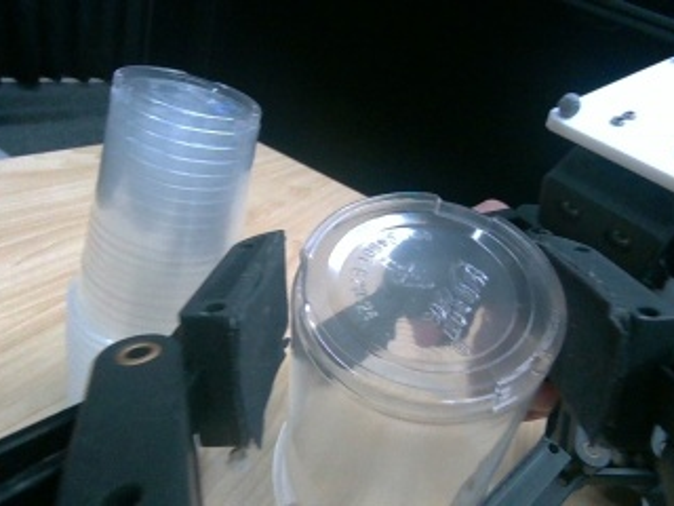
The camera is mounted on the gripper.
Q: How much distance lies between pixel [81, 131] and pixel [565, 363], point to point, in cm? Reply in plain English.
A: The distance of pixel [81, 131] from pixel [565, 363] is about 210.0cm.
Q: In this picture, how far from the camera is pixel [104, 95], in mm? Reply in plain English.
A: The camera is separated from pixel [104, 95] by 2254mm.
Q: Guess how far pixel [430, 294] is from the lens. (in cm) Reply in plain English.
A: The distance between the lens and pixel [430, 294] is 9.2cm.
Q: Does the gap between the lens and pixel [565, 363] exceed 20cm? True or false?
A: false
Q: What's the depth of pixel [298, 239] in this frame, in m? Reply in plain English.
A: Measured from the camera, pixel [298, 239] is 0.479m away.
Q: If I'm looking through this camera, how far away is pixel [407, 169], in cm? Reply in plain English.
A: Measured from the camera, pixel [407, 169] is 105.5cm away.
